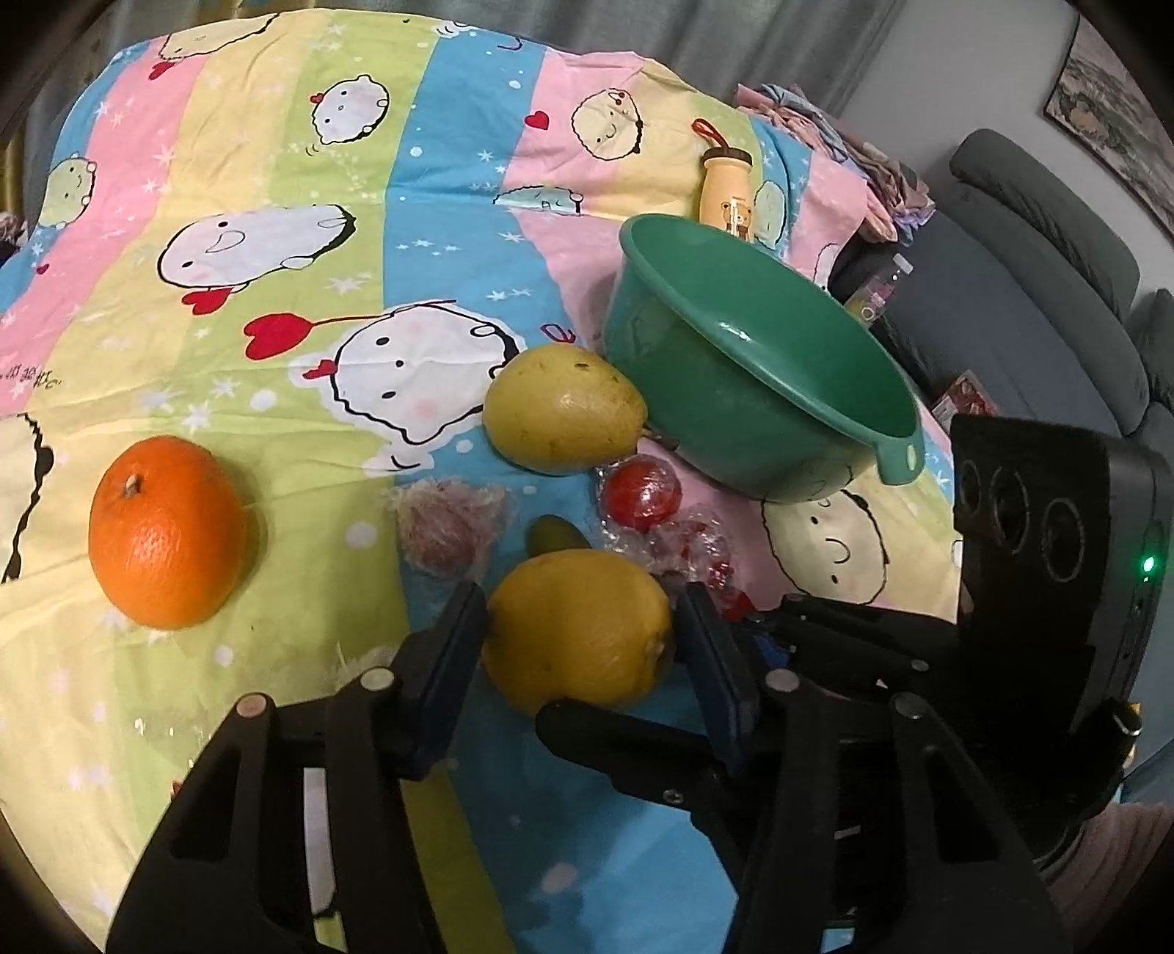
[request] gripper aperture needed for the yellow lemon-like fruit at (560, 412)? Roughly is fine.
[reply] roughly 6 cm
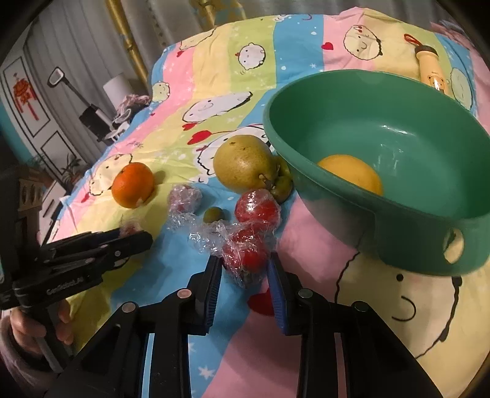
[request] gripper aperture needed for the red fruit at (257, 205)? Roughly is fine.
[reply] roughly 3 cm
